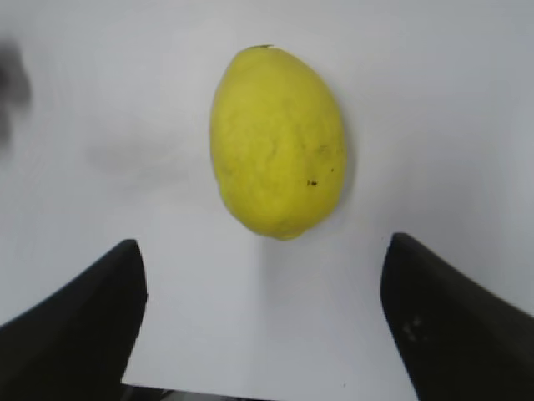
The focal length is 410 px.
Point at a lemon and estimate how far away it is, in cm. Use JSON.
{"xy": [278, 143], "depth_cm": 15.8}
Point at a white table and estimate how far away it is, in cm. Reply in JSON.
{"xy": [434, 100], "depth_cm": 20.9}
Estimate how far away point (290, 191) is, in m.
0.16
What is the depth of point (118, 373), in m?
0.10
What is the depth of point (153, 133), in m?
0.22
